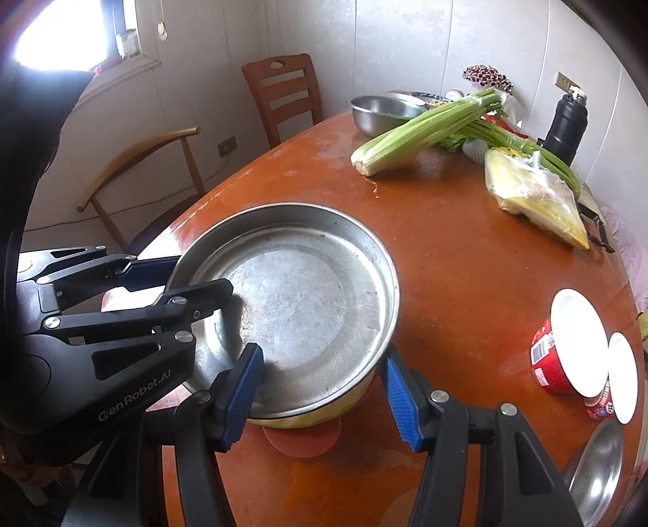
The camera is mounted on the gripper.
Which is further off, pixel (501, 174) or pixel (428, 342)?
pixel (501, 174)
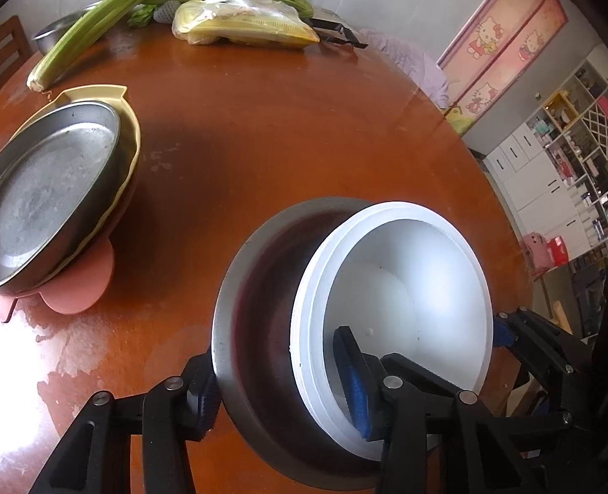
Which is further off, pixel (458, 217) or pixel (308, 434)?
pixel (458, 217)
